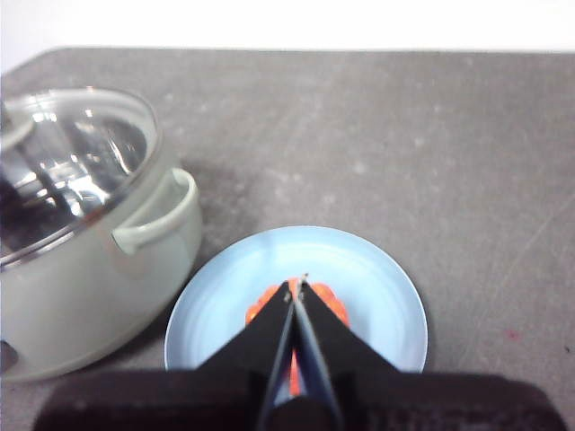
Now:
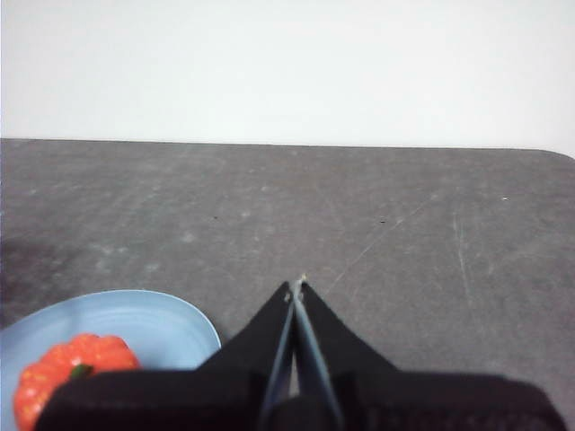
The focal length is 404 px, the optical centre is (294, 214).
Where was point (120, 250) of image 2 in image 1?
[295, 178]
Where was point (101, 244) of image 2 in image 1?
[275, 170]
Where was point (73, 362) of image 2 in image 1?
hidden
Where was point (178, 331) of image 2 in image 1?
[367, 274]
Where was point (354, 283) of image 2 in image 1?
[561, 238]
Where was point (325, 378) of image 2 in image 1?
on the gripper
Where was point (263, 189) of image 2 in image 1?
[436, 109]
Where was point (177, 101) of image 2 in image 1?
[335, 1]
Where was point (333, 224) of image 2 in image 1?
[529, 159]
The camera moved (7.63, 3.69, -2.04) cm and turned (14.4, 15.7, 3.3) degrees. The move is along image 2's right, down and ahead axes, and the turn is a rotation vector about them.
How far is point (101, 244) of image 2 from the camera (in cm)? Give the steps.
Match in image 1: (275, 170)
Lens distortion: small
Corrected for the turn = (275, 170) rotated by (-14.4, -15.7, -3.3) degrees = (159, 278)
Disparity in x = 159 − 101 = 58 px
Pixels from centre = 159 − 294 = -135 px
Depth = (focal length × move right − pixels from centre × move ahead) ÷ disparity = (404 × 7.63 − (-135) × (-2.04)) ÷ 58 = (3082.52 − 275.4) ÷ 58 = 2807.12 ÷ 58 = 48.4 cm
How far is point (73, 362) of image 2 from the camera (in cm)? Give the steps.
Match in image 1: hidden, so can't triangulate
Depth ≈ 27.0 cm
